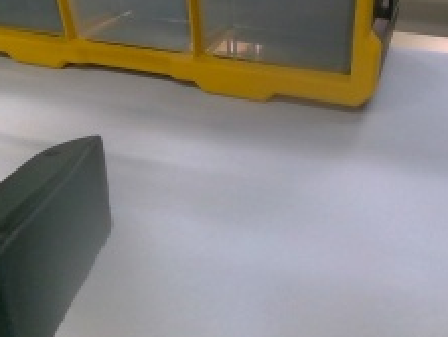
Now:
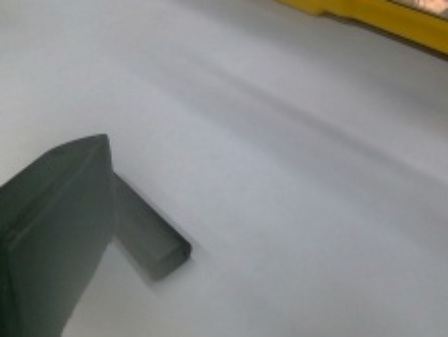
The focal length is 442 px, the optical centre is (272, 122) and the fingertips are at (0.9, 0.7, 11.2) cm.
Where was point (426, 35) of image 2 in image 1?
[144, 63]
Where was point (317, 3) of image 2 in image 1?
[57, 56]
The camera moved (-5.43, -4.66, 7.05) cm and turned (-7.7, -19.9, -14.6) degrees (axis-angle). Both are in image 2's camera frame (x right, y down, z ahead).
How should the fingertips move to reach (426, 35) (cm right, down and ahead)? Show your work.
In image 1: (144, 63)
Lens distortion: small
Corrected for the turn = (144, 63) rotated by (7.7, 19.9, 14.6) degrees = (325, -7)
Shift in x = 325 - 426 = -101 px
Pixels from centre = 325 - 272 = 53 px
Depth = (focal length * move right - pixels from centre * move ahead) / shift = (442 * (-5.43) - 53 * 7.05) / (-101) = (-2400.06 - 373.65) / (-101) = -2773.71 / (-101) = 27.5 cm
Right of the camera = (x - centre x) * depth / focal length = (426 - 272) * 27.5 / 442 = 9.6 cm
Down from the camera = (y - centre y) * depth / focal length = (35 - 122) * 27.5 / 442 = -5.4 cm
From the fingertips = (right, down, depth) - fingertips = (9.6, -5.4, 27.5) - (0.9, 0.7, 11.2) = (8.7, -6.1, 16.3) cm
Between the fingers? no
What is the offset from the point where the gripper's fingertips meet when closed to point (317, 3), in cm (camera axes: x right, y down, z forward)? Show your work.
In image 1: (57, 56)
Lens distortion: small
Corrected for the turn = (57, 56) rotated by (7.7, 19.9, 14.6) degrees = (249, -28)
Shift in x = 249 - 317 = -68 px
Pixels from centre = 249 - 272 = -23 px
Depth = (focal length * move right - pixels from centre * move ahead) / shift = (442 * (-5.43) - (-23) * 7.05) / (-68) = (-2400.06 - (-162.15)) / (-68) = -2237.91 / (-68) = 32.9 cm
Right of the camera = (x - centre x) * depth / focal length = (317 - 272) * 32.9 / 442 = 3.3 cm
Down from the camera = (y - centre y) * depth / focal length = (3 - 122) * 32.9 / 442 = -8.9 cm
From the fingertips = (right, down, depth) - fingertips = (3.3, -8.9, 32.9) - (0.9, 0.7, 11.2) = (2.4, -9.6, 21.7) cm
Between the fingers? no
